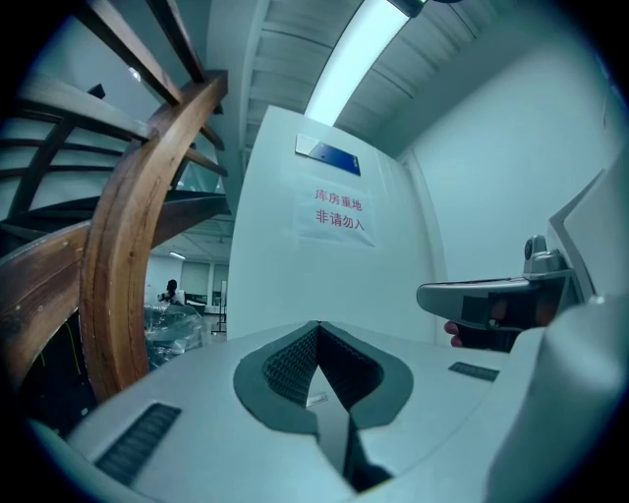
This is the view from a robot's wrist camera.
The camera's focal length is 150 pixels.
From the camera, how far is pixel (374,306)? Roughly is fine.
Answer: 44 cm
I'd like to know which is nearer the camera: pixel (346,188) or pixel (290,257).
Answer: Pixel (290,257)
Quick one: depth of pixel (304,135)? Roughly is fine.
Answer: 48 cm
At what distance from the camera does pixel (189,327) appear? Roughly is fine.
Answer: 73 cm
